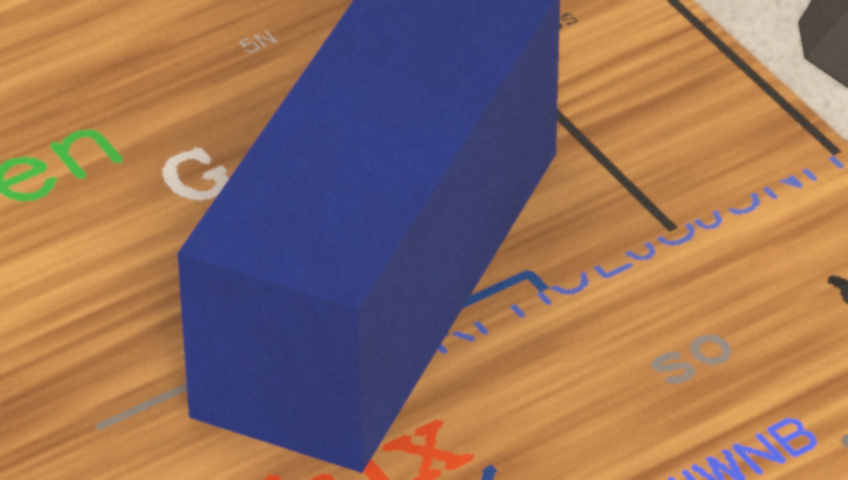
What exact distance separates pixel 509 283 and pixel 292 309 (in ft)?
0.289

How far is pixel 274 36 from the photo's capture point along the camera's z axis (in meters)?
0.976

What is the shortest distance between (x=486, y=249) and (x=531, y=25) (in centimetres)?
5.6

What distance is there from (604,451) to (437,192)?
0.236 feet

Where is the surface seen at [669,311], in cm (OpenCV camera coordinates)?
(5.9, 1.7, 90.2)

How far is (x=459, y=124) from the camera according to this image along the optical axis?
2.858 feet

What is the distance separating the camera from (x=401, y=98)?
0.878m

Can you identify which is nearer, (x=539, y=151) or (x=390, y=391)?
(x=390, y=391)

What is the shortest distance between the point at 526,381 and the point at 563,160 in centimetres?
7.7

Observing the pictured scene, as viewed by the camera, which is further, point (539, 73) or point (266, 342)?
point (539, 73)

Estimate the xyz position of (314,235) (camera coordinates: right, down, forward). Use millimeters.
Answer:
(-25, -1, 844)

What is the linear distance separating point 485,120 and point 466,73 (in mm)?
14

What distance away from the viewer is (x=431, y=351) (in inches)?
35.00

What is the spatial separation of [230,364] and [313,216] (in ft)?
0.131

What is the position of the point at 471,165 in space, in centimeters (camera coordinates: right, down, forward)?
(1.1, -1.7, 87.7)

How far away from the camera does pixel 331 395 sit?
0.851 metres

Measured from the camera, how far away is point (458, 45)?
0.891 metres

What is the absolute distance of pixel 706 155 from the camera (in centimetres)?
94.2

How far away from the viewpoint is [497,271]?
912mm

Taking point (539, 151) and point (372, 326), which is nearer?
point (372, 326)

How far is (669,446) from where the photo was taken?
34.26 inches
